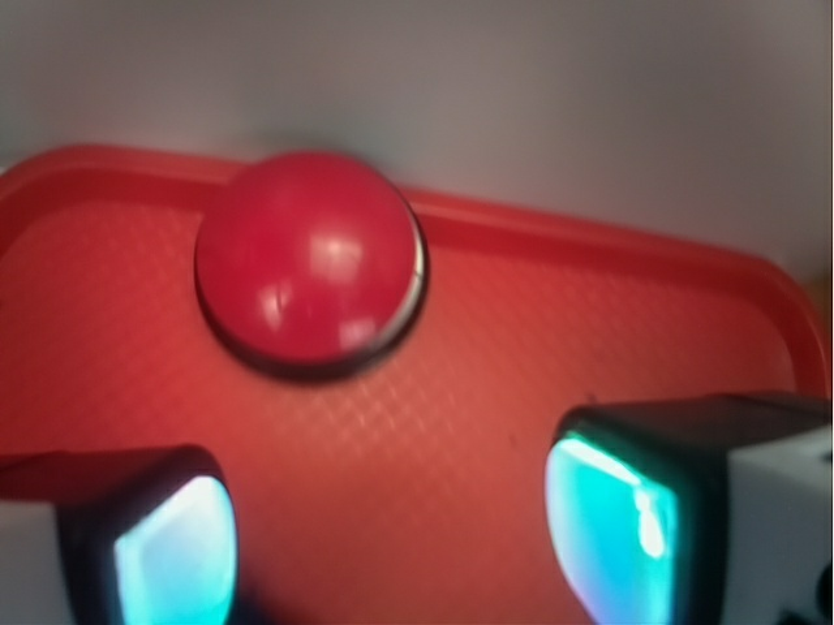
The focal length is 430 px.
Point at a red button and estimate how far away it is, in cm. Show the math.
Pixel: (302, 311)
Opposite edges: (196, 263), (424, 263)
Size in pixels = 424 − 196 = 228 px
True size ≈ 7.3 cm
Depth = focal length × true size ÷ size in pixels = 430 × 7.3 ÷ 228 = 13.8 cm
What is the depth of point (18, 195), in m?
0.156
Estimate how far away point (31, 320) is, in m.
0.150
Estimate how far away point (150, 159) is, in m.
0.165
